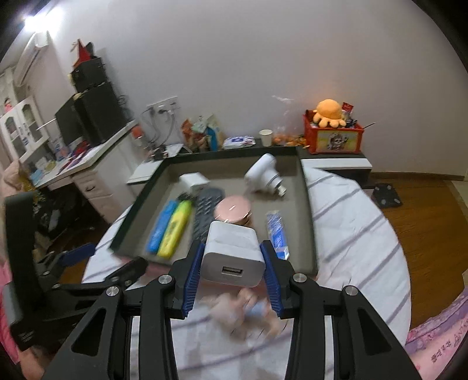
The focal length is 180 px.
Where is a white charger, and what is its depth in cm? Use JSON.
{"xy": [233, 257], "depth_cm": 10.1}
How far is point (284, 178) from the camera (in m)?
0.333
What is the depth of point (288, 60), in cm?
74.3
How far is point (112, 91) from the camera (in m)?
0.865
